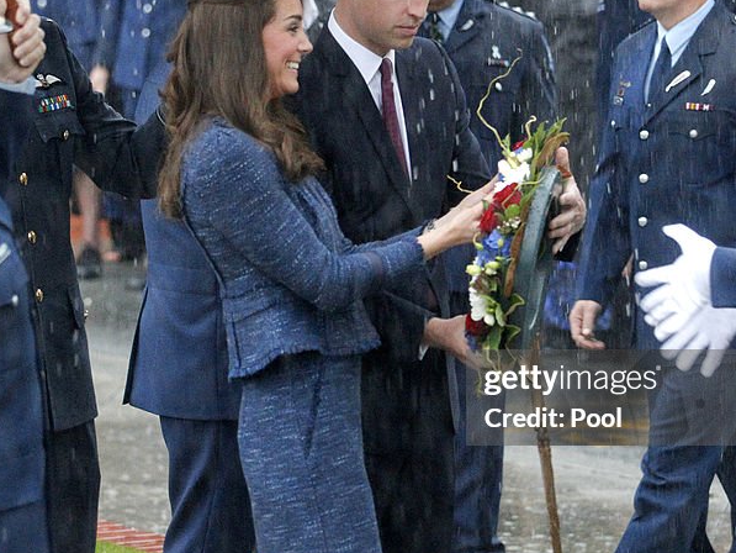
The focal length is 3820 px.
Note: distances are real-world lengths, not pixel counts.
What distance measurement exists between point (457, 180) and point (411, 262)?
4.61 ft

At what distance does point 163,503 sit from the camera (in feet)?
51.8

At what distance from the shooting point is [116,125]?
9.24m

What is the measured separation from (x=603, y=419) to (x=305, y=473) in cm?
724

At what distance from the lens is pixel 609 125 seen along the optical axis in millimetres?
11980

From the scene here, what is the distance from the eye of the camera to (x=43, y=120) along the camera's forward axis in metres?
8.66

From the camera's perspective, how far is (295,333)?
8.53 metres

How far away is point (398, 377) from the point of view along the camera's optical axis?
9.54 m

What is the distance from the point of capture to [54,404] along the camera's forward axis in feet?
27.9

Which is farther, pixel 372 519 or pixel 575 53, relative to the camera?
pixel 575 53

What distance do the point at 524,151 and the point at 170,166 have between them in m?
1.04

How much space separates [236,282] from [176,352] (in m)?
1.28

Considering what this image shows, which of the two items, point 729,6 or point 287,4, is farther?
point 729,6

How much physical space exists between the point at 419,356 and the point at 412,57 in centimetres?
83

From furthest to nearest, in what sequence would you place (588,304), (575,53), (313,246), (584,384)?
(575,53) > (584,384) > (588,304) > (313,246)

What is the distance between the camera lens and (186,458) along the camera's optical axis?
9875mm

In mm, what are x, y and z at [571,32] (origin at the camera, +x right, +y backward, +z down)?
(972, -18251, -1164)

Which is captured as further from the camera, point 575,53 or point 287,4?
point 575,53

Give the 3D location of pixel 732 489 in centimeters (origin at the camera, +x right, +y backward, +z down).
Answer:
(114, -1195, 66)

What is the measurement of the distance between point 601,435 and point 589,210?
582 centimetres

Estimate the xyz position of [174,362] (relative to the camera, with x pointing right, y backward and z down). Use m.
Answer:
(-0.50, -9.83, 0.22)

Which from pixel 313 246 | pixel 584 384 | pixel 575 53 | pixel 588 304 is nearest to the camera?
pixel 313 246

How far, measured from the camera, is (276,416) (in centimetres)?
859
